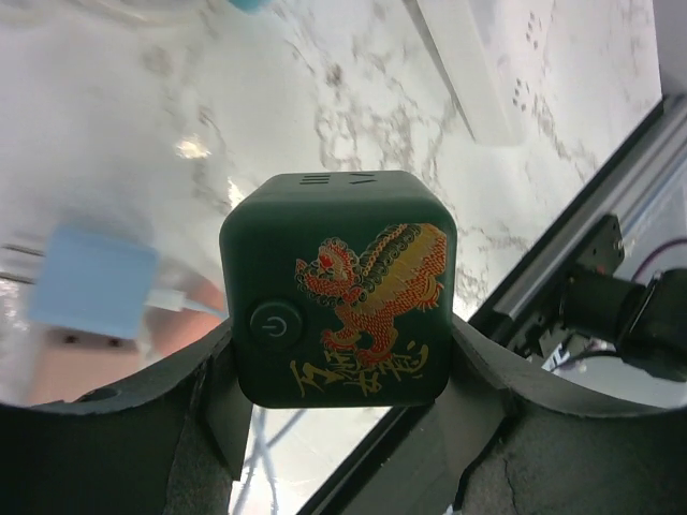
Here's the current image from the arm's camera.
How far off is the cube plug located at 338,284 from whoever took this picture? Roughly 101 mm from the viewpoint.
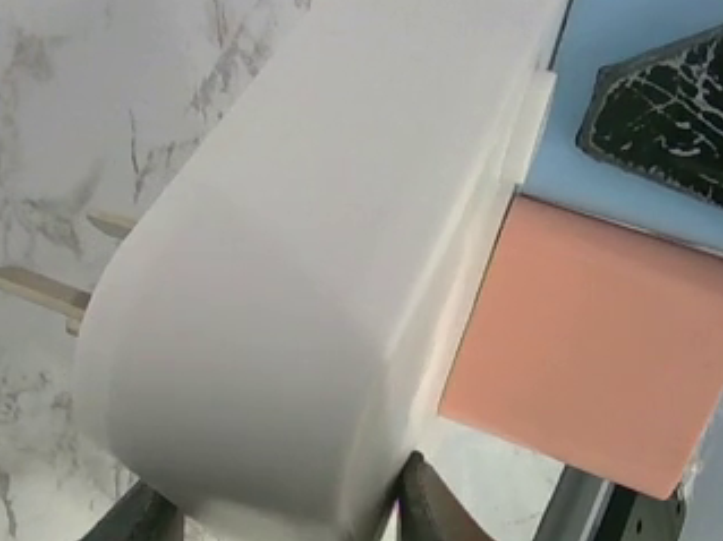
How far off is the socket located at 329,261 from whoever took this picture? Roughly 94 mm from the viewpoint.
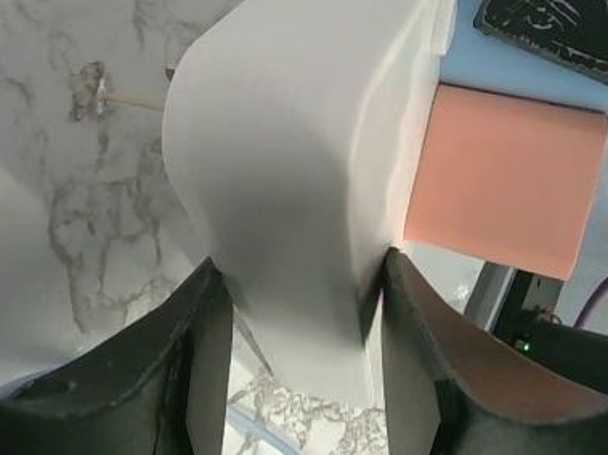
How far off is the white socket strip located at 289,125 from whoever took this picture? Roughly 92 mm from the viewpoint.
